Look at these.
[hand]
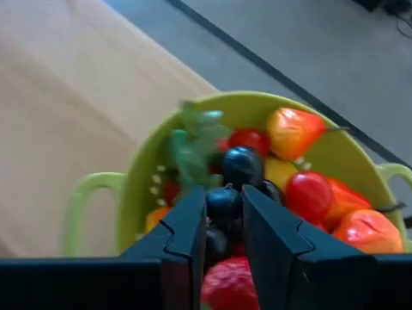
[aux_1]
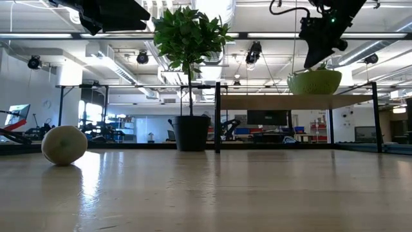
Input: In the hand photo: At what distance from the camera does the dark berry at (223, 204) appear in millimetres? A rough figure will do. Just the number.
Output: 103
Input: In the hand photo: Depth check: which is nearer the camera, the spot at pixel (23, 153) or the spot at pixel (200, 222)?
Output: spot at pixel (200, 222)
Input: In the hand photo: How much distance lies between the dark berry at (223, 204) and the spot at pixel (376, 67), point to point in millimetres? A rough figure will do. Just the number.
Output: 2211
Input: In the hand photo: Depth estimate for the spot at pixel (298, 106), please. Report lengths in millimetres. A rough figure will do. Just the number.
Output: 172
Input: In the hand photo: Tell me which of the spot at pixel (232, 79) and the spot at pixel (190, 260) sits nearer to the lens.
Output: spot at pixel (190, 260)
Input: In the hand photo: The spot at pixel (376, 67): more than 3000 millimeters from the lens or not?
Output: No.
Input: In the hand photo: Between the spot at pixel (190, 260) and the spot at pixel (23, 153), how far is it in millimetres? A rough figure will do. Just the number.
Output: 183
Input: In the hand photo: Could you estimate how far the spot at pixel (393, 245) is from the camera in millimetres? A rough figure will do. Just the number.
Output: 136
